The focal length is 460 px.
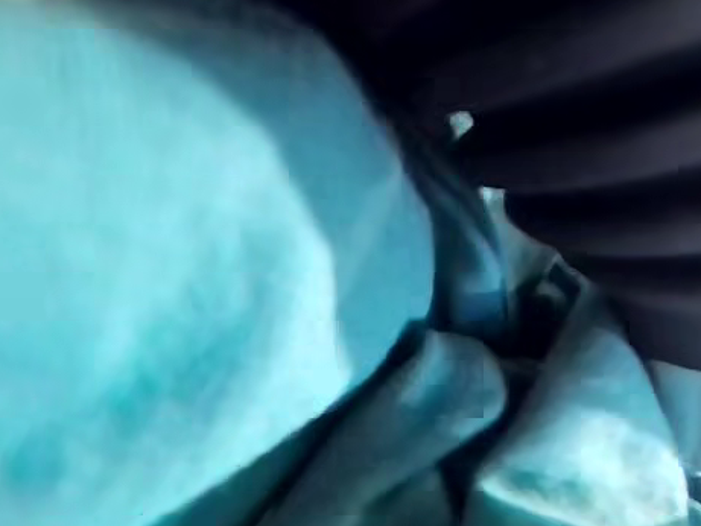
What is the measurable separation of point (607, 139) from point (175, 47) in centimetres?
6.2

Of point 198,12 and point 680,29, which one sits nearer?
point 680,29

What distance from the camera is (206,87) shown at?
0.073m

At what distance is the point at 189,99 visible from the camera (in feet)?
0.226

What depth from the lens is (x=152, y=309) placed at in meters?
0.071

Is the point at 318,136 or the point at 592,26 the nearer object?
the point at 592,26

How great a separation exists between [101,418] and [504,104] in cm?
7.5

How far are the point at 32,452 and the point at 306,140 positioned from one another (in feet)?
0.193

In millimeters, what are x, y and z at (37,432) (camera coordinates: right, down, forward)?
(-41, 23, 63)

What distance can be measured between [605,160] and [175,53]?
6.3cm

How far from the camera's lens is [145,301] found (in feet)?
0.229

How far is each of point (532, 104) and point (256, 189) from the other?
42 millimetres

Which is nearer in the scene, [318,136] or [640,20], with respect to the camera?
[640,20]

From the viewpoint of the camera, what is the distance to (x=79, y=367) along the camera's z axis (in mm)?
65

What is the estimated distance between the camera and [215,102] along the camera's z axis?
0.231 feet

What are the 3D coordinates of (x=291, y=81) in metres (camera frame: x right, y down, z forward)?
(-0.009, -0.029, 0.078)

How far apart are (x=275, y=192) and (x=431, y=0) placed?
0.034 m

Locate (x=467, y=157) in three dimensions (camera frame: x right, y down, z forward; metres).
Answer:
(0.021, -0.018, 0.081)

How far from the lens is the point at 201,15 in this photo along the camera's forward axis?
75 mm

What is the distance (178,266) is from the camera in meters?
0.072

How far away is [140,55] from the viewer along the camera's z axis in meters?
0.068
